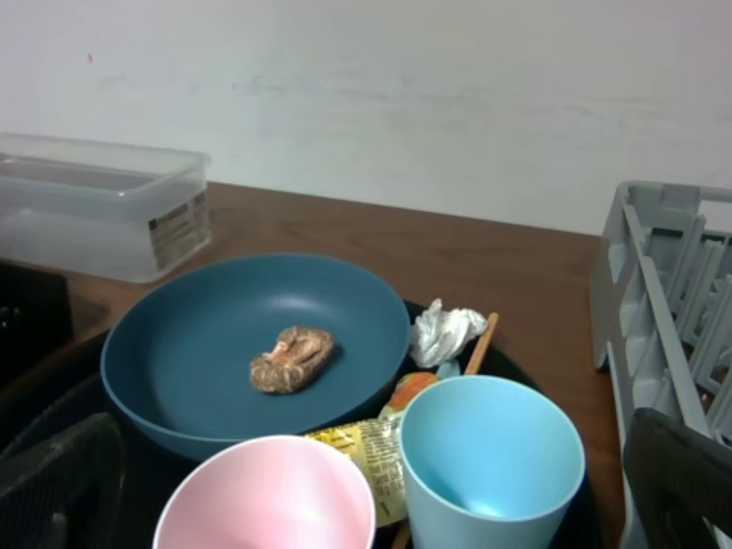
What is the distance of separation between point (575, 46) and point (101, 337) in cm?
51.5

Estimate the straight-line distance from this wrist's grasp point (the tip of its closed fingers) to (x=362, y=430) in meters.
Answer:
0.172

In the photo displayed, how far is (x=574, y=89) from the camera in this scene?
0.516 metres

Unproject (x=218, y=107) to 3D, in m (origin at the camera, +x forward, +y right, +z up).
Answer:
(0.683, -0.203, 0.230)

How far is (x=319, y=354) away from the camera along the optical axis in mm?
350

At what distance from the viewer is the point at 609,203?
555 millimetres

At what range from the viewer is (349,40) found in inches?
22.70

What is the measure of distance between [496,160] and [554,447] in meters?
0.420

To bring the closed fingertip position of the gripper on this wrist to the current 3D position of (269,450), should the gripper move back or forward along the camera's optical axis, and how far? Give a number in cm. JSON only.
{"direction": "forward", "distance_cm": 11.2}

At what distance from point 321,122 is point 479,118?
20.3 cm

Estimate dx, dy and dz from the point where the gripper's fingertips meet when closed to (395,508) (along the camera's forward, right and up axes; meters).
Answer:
(0.148, 0.013, -0.081)

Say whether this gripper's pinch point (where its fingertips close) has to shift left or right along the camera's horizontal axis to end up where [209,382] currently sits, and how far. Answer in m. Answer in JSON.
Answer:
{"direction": "left", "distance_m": 0.112}

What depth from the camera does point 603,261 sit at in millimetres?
431

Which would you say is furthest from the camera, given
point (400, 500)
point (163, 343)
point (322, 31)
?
point (322, 31)

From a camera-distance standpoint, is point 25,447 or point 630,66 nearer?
point 25,447

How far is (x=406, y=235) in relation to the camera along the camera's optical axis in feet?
1.903

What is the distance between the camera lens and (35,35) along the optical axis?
74.2 centimetres

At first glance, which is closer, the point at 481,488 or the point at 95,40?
the point at 481,488

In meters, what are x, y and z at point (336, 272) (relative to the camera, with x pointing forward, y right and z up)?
(0.411, -0.024, 0.002)

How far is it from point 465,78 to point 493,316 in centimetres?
30.8

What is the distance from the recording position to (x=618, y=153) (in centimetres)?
52.8

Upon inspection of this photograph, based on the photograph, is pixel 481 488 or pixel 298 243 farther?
pixel 298 243

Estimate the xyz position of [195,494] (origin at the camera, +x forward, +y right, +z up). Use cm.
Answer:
(19.1, -6.6, -8.5)

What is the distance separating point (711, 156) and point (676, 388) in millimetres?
397

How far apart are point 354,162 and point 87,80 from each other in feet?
1.444

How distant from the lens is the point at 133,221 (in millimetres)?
442

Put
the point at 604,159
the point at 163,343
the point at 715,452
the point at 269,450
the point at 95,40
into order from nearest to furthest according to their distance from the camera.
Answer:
1. the point at 715,452
2. the point at 269,450
3. the point at 163,343
4. the point at 604,159
5. the point at 95,40
